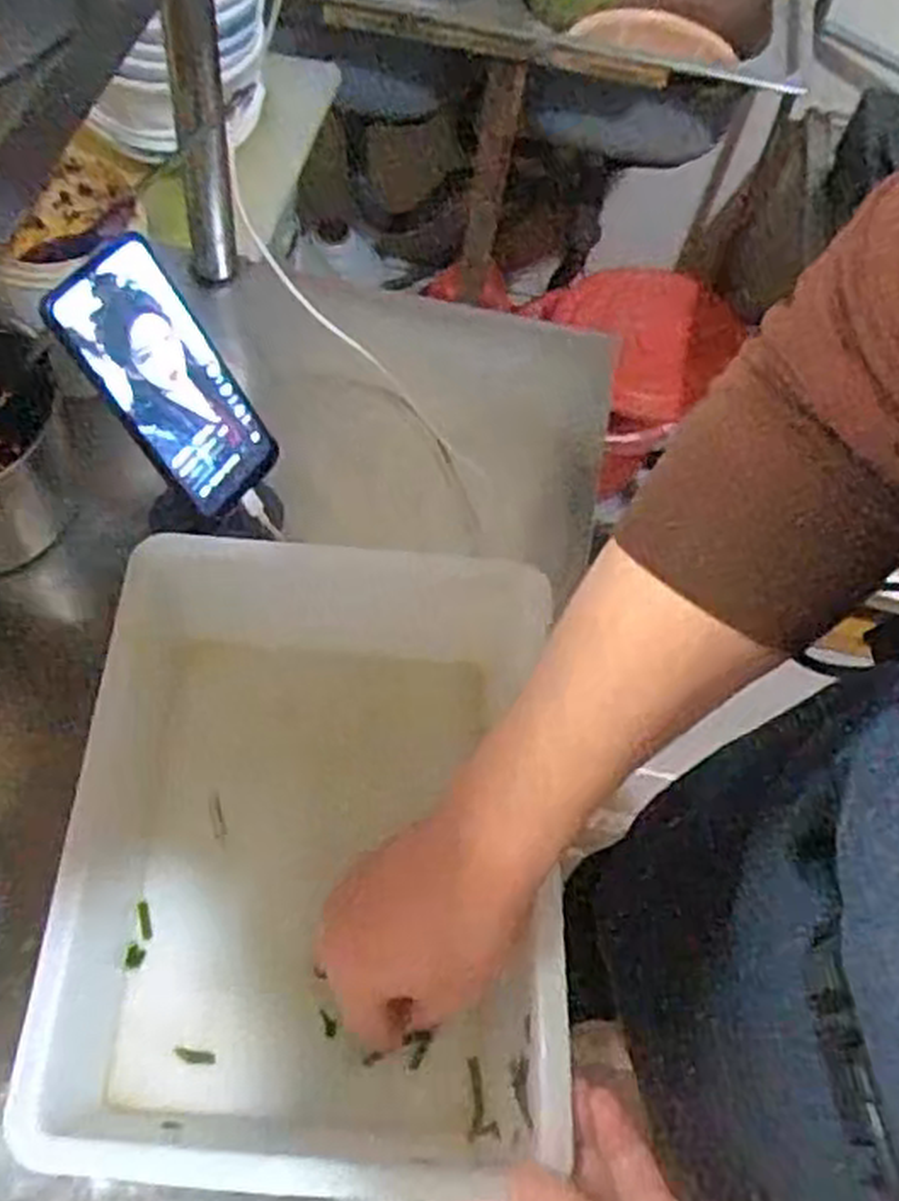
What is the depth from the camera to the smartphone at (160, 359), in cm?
56.9
